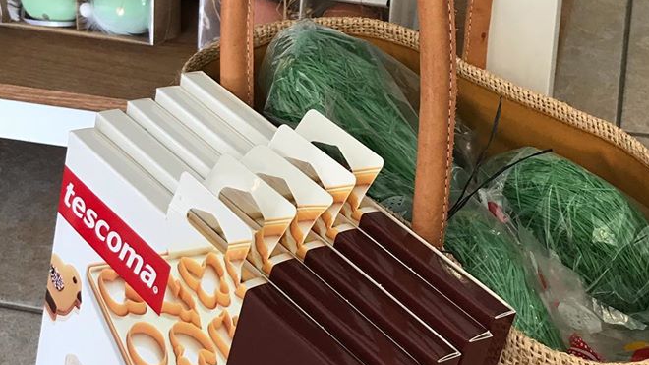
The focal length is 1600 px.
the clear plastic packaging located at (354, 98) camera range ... 108.1 cm
